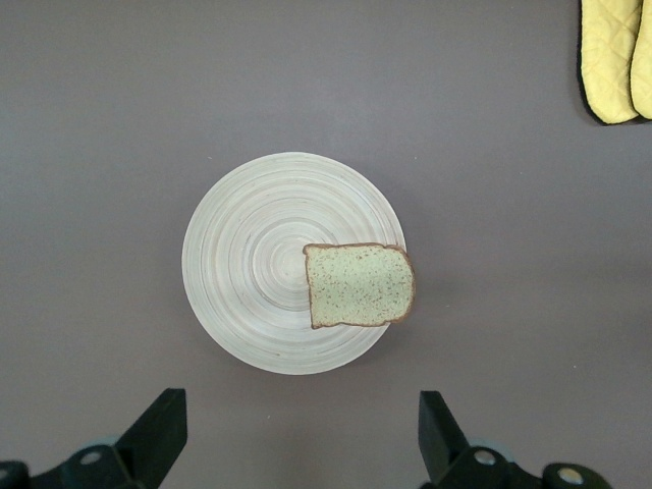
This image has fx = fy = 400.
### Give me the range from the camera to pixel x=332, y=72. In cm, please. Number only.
52.4

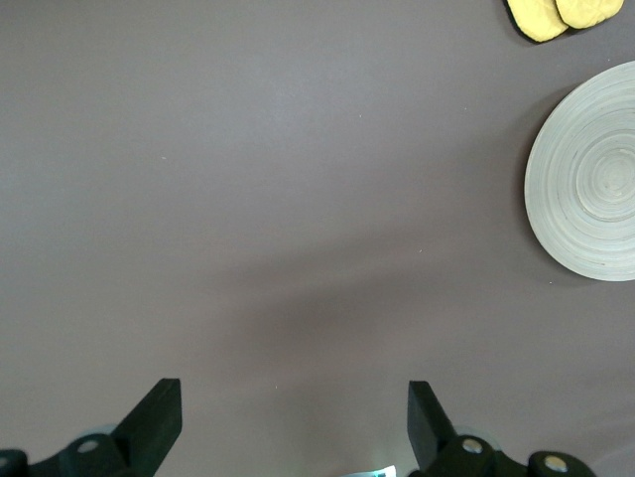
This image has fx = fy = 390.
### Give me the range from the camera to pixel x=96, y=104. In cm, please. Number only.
52.2

